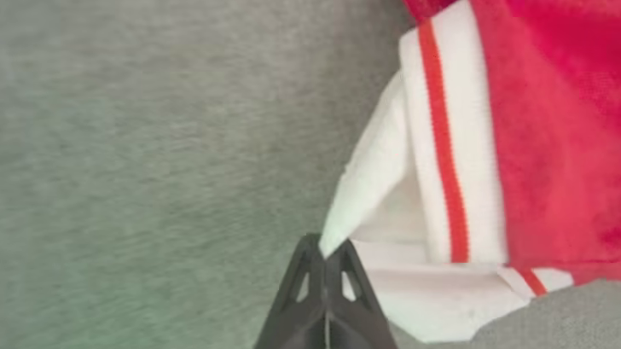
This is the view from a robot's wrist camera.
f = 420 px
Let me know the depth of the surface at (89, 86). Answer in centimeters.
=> Roughly 10.0 cm.
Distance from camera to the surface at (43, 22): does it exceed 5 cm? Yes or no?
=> Yes.
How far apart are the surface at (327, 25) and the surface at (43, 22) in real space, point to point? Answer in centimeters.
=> Roughly 6.8 cm.
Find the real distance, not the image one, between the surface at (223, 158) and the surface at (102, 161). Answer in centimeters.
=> Roughly 2.8 cm.
